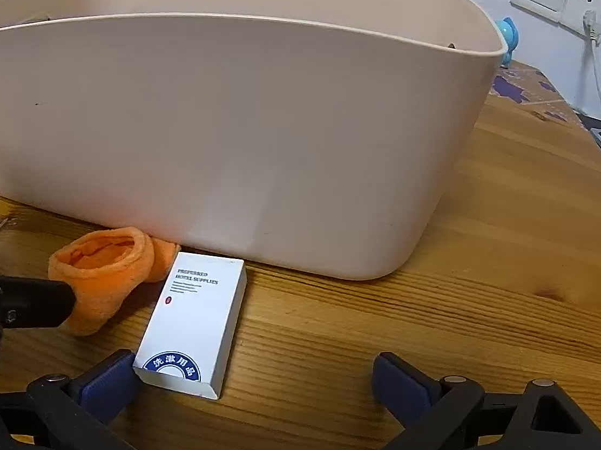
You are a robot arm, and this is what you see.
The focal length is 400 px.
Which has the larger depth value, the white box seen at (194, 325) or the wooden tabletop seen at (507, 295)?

wooden tabletop

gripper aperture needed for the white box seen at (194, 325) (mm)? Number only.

33

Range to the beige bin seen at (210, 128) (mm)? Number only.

126

